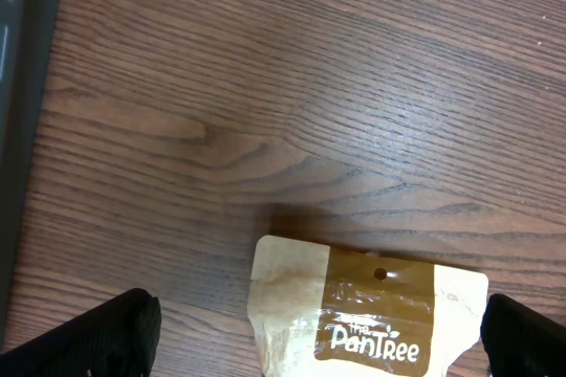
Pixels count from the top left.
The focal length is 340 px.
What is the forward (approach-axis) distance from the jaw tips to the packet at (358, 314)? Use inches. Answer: About 2.9 in
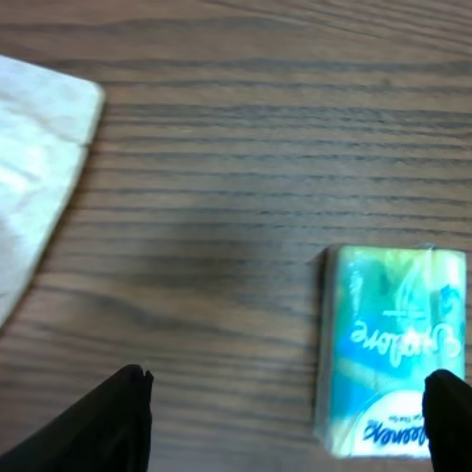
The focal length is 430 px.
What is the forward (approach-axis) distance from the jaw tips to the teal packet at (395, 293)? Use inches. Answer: About 2.3 in
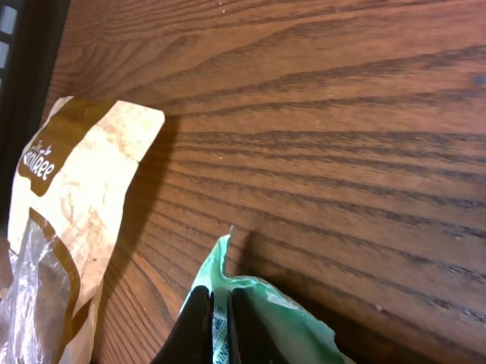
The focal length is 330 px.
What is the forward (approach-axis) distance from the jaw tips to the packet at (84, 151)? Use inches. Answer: About 3.5 in
